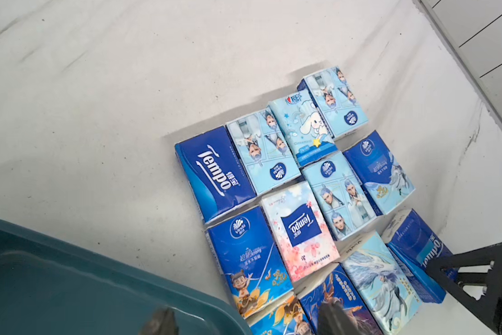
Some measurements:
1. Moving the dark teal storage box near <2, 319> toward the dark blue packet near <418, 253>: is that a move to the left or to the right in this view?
Right
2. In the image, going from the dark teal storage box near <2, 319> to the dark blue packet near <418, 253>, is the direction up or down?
Up
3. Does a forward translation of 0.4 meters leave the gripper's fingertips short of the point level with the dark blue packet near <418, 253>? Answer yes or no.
No
